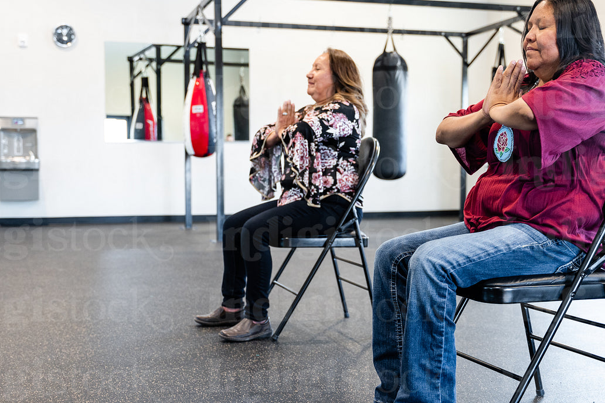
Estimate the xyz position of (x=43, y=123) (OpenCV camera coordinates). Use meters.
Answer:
(-2.84, -0.85, 7.84)

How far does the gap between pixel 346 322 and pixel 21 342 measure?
53.4 inches

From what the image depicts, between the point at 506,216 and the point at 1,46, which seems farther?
the point at 1,46

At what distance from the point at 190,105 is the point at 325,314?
3101 millimetres

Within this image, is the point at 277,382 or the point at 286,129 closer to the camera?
the point at 277,382

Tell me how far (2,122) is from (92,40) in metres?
1.31

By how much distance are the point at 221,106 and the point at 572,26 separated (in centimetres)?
442

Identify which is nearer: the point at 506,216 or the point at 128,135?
the point at 506,216

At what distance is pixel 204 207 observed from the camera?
8340mm

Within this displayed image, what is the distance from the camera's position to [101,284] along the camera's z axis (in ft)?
13.8

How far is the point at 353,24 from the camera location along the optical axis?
8.59 metres

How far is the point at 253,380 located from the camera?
233 centimetres

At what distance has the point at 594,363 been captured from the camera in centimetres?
248

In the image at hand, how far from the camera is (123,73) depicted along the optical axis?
793 centimetres

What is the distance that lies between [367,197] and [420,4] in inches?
131

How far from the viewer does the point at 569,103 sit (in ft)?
5.19

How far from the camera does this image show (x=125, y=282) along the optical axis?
4.24 metres

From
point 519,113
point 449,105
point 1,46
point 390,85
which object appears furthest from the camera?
point 449,105

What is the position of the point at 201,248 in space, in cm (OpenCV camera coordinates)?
(-83, 39, 586)

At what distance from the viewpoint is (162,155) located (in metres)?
8.17

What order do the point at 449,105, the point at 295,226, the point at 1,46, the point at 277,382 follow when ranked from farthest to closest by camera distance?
the point at 449,105 → the point at 1,46 → the point at 295,226 → the point at 277,382

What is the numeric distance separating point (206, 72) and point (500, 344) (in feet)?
12.8

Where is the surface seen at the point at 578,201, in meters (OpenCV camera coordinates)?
(0.68, 0.00, 1.70)
